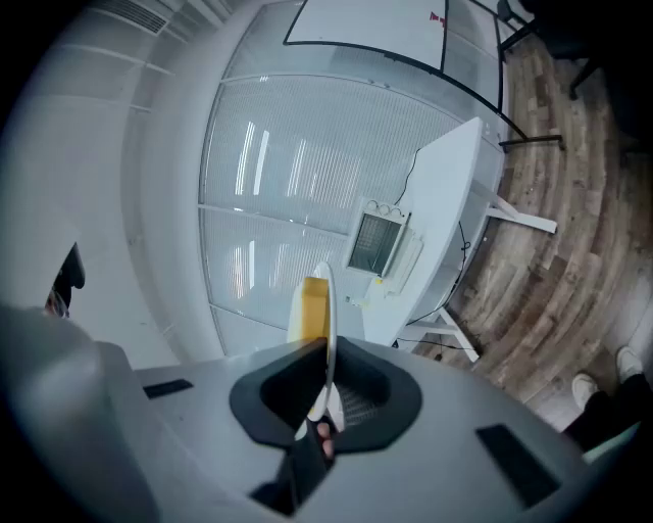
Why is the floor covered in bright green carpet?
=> The floor isn't green carpet; it has a brown and grey wood-plank look.
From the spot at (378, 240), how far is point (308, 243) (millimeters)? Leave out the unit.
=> 489
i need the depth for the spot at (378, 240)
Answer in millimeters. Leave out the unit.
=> 1012
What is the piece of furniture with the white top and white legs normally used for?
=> It is normally used as a surface to work at or put things on.
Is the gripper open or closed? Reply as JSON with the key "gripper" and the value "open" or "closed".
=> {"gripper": "closed"}
